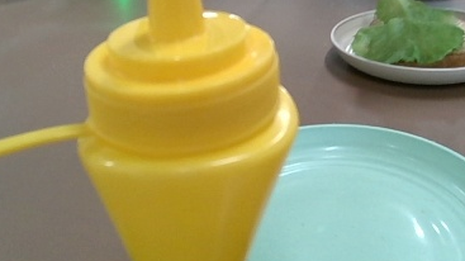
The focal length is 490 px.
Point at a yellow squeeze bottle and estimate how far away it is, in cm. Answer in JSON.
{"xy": [193, 120], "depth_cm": 8.7}
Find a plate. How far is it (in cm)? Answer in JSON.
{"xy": [382, 218], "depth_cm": 30.1}
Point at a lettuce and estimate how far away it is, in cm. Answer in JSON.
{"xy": [416, 32], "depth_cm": 49.7}
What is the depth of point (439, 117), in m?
0.423
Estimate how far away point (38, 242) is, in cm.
31.2
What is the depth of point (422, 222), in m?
0.295
